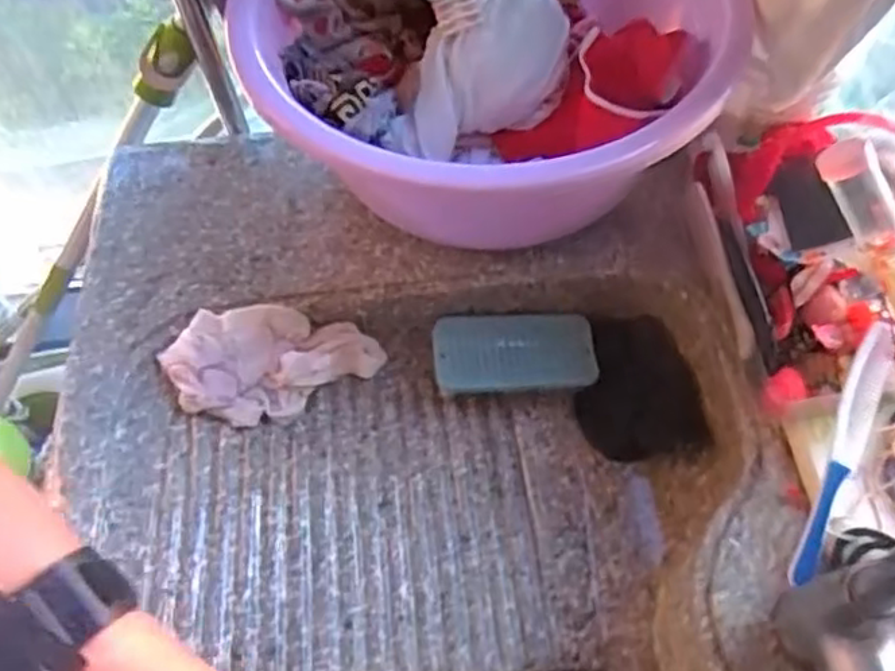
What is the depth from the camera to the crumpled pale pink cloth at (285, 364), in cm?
63.0
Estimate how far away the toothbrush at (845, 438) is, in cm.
52.9
